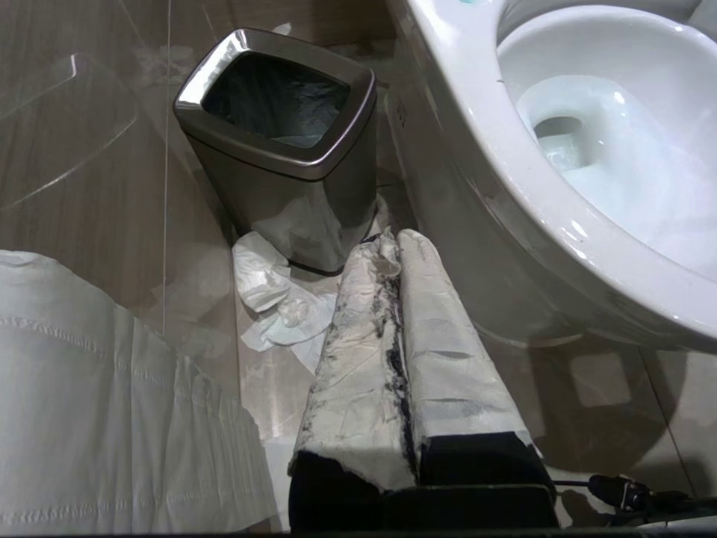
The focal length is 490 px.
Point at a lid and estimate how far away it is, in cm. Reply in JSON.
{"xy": [273, 103], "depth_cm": 70.1}
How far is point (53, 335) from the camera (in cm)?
15.0
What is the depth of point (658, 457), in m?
0.653
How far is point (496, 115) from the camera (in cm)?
41.0
